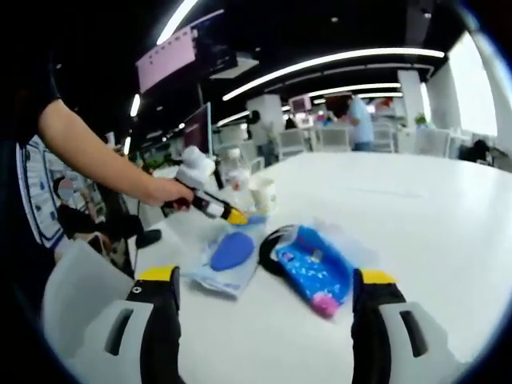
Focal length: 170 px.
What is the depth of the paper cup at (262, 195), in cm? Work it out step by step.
Real size ≈ 5.6 cm
Endpoints: (252, 196), (275, 194)
Size in pixels = √((275 - 252)² + (196 - 194)²) = 23 px
Depth = focal length × real size / size in pixels = 170 × 5.6 / 23 = 41.4 cm
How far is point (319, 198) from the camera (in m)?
0.467
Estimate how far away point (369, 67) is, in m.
3.143
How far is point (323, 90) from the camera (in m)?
4.733
